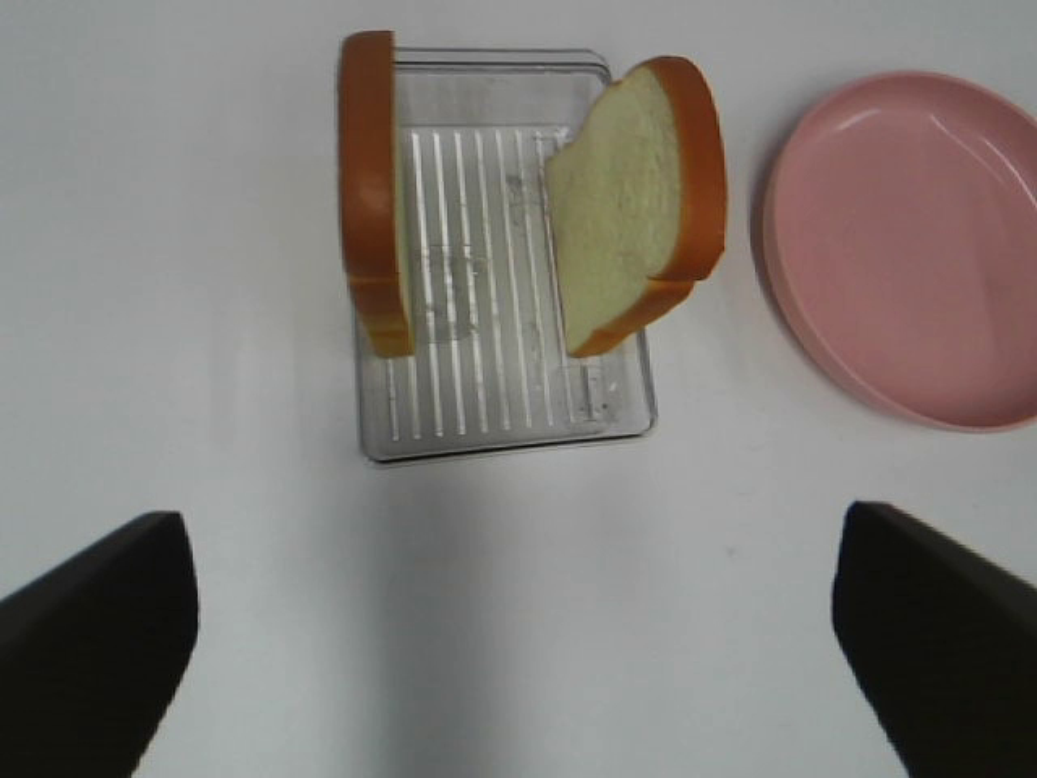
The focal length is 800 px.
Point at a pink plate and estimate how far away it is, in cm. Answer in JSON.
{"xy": [901, 209], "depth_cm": 46.8}
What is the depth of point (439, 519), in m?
0.382
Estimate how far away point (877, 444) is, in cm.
43.7
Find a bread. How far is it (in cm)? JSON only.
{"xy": [639, 185], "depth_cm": 32.1}
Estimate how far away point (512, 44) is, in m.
0.452
